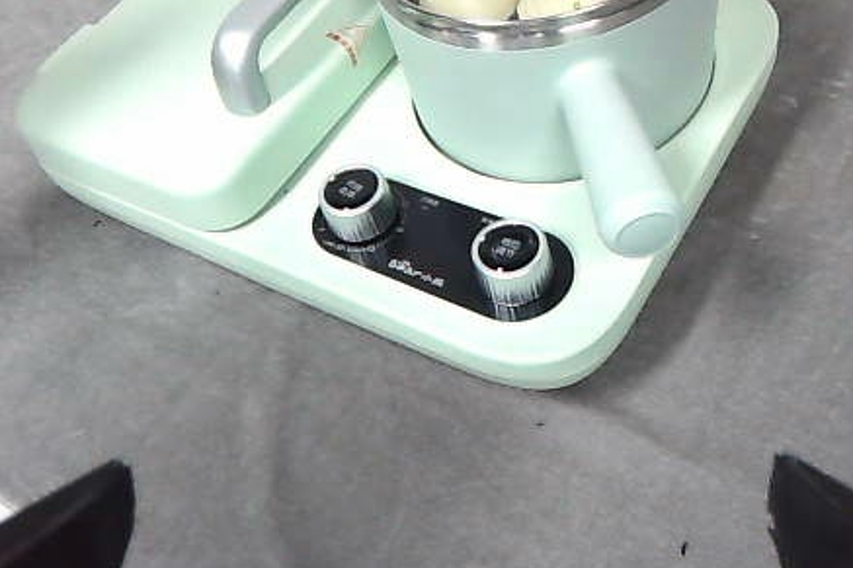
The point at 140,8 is 8.6 cm above the table.
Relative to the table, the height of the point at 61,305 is 0.0 cm.
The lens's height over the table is 36.1 cm.
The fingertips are 24.6 cm off the table.
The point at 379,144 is 5.4 cm above the table.
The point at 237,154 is 8.5 cm above the table.
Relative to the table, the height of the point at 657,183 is 11.9 cm.
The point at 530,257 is 7.2 cm above the table.
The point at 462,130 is 7.9 cm above the table.
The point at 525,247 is 7.2 cm above the table.
